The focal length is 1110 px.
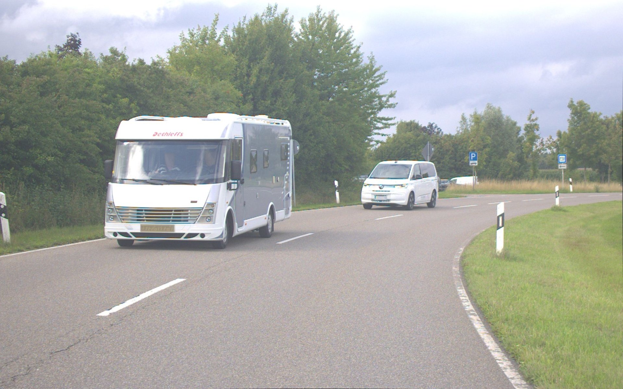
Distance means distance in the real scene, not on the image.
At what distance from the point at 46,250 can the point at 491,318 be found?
33.9 feet

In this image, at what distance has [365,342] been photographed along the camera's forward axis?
9.95 meters

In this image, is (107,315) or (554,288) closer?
(107,315)

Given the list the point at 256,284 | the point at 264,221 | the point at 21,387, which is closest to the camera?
the point at 21,387

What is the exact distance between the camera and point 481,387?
26.5ft

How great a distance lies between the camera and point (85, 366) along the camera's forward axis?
858cm

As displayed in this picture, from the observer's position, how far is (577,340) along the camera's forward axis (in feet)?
32.2

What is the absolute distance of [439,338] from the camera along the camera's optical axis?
1038 centimetres

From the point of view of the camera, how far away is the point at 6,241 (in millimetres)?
20361

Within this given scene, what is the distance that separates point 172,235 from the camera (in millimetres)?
21291

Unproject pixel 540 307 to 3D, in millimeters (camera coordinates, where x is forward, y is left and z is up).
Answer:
(12359, -2564, -1292)

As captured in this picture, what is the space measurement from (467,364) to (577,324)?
2.64 meters

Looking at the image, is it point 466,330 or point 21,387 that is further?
point 466,330

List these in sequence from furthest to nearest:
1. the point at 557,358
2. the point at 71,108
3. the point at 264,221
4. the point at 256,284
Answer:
the point at 71,108
the point at 264,221
the point at 256,284
the point at 557,358

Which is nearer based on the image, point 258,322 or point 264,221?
point 258,322

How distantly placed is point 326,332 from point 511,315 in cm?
220

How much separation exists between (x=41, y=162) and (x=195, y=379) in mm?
22452

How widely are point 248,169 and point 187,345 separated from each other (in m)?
12.2

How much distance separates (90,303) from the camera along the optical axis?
12457mm

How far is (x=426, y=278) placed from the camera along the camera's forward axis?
1631cm

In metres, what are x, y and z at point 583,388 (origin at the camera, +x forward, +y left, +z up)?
(7.74, -1.91, -1.37)

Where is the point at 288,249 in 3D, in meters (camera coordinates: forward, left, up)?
(21.19, 0.39, -1.12)

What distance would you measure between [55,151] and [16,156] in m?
1.51
